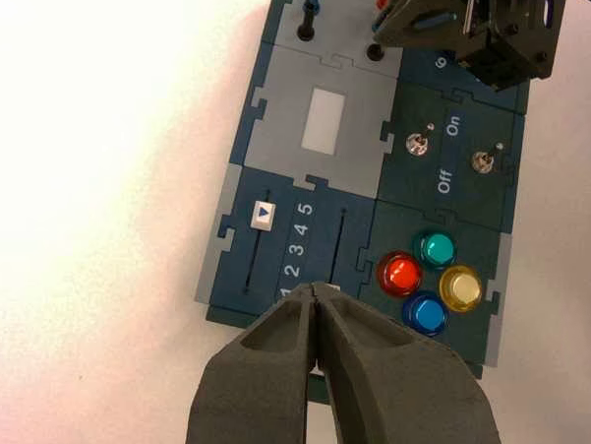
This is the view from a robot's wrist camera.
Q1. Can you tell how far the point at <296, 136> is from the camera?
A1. About 316 mm

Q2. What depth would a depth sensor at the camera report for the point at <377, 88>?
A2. About 333 mm

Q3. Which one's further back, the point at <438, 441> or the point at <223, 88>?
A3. The point at <223, 88>

